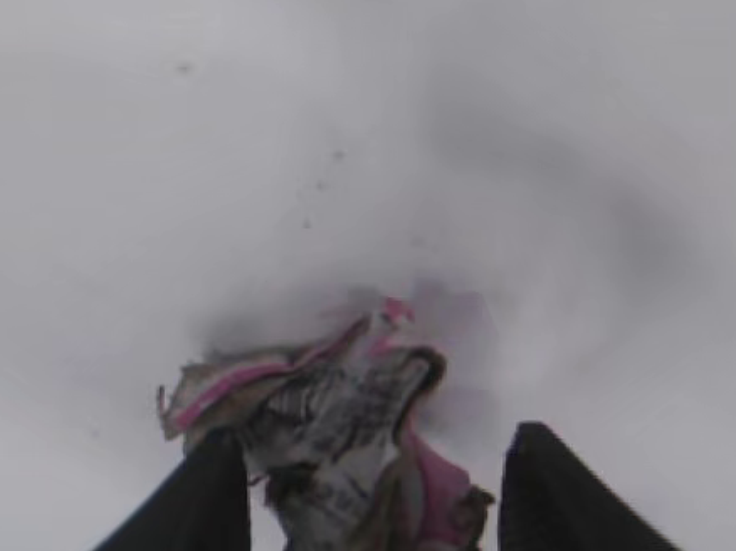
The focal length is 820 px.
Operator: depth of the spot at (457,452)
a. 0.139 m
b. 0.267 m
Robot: a. 0.139 m
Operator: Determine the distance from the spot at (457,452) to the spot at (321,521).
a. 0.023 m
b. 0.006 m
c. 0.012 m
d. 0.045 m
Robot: d. 0.045 m
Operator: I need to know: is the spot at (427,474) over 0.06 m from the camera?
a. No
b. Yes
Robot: b. Yes
